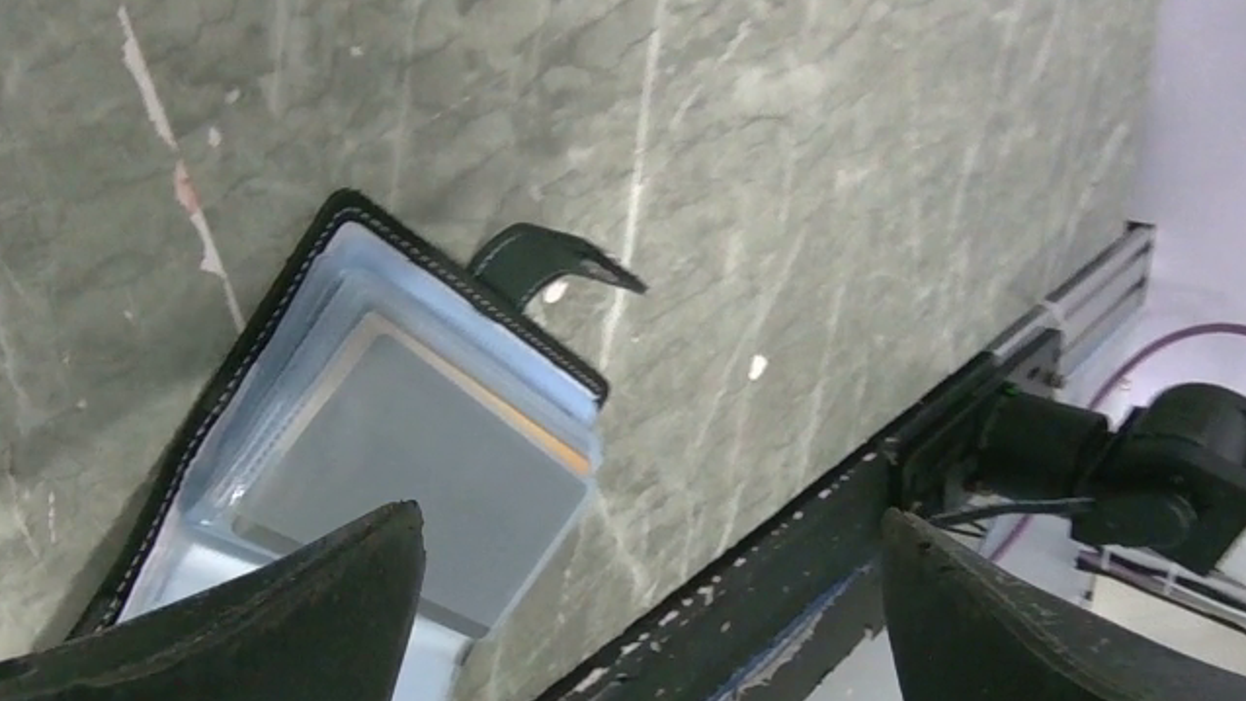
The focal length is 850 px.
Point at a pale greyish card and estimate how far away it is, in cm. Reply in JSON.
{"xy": [413, 452], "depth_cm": 20.2}
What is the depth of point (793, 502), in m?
0.381
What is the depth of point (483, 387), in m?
0.212
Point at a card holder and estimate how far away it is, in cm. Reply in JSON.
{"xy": [278, 411], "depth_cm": 17.8}
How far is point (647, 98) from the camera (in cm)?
24.7
